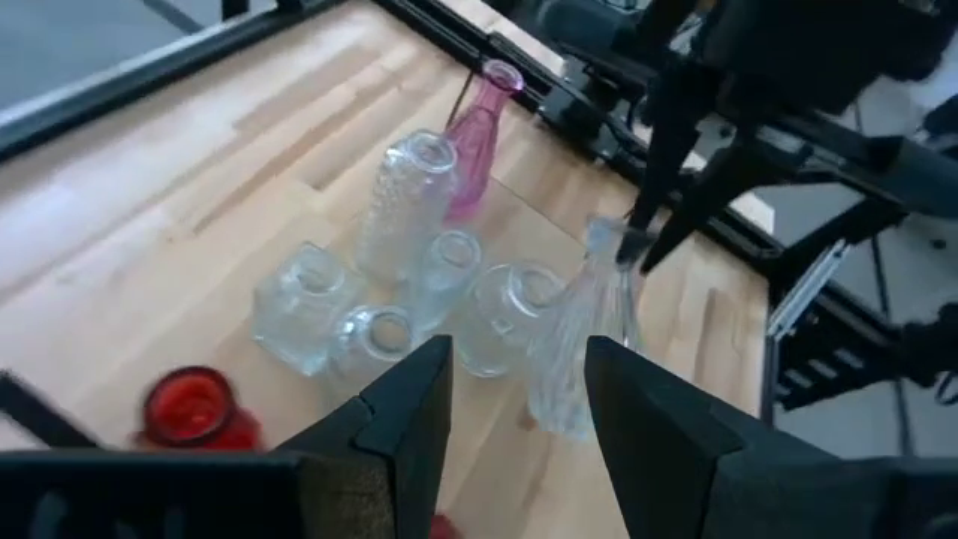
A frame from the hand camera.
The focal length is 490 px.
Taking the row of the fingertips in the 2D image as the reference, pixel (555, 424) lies below it.
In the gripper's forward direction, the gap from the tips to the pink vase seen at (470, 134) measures 33.4cm.
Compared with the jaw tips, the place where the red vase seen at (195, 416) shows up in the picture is lower.
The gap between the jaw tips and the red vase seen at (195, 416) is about 17.5cm.
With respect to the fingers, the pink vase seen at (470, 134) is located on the left.
